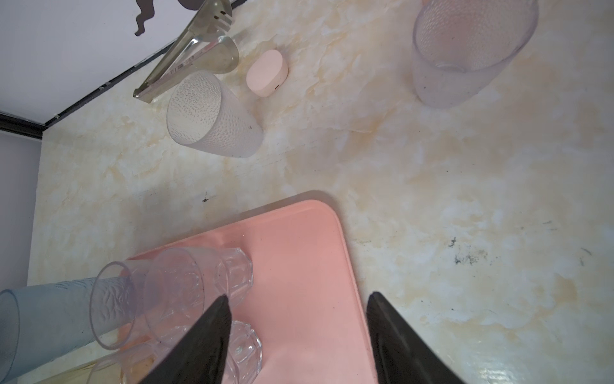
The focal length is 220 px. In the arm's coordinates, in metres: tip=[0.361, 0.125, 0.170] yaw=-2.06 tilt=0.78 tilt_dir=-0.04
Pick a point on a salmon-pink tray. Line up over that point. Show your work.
Salmon-pink tray: pixel (301, 308)
Spot straight below the gripper: (352, 263)
Offset right in the image ≈ -0.061 m
Offset up in the image ≈ -0.049 m
Image right, in the arm's axes = (cos(yaw), sin(yaw)) = (cos(-2.06), sin(-2.06)) = (-0.470, -0.883)
Image up, in the arm's axes = (-sin(yaw), cos(yaw)) = (0.883, -0.470)
Move = offset right * image right + offset up * image up = -0.061 * (-0.470, -0.883) + (-0.049) * (0.883, -0.470) = (-0.015, 0.077) m
Goal = tip + move = (0.361, 0.125) + (-0.015, 0.077) = (0.346, 0.202) m
Distance to move = sqrt((-0.015)^2 + 0.077^2) = 0.078 m
Lined up before the move (within 0.02 m)? 0.078 >= 0.02, so no
